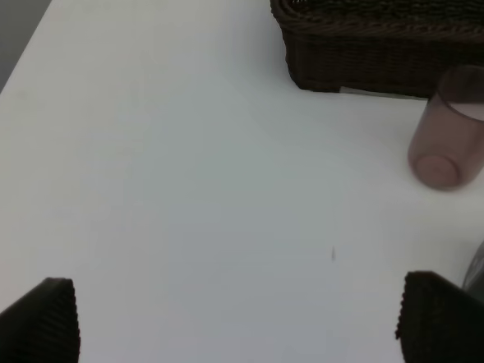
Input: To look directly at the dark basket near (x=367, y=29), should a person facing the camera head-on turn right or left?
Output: Left
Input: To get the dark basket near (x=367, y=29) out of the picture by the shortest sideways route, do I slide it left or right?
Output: Right
